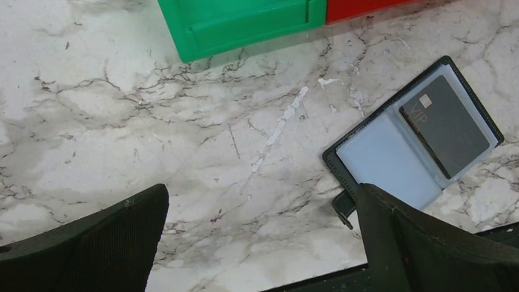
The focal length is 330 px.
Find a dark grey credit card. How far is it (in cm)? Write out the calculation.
Position in the image: (447, 124)
Endpoints: (420, 91), (470, 162)
Size in the image = √((470 - 420)² + (162 - 91)²) = 87 px
Physical size ≈ 8.5 cm
Distance from the camera = focal length · physical size / size in the image = 330 · 8.5 / 87 = 32.2 cm
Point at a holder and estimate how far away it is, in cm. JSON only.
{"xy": [406, 143], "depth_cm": 30.1}
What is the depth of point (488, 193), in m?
0.33
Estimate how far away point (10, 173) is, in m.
0.26
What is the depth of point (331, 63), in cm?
29.7
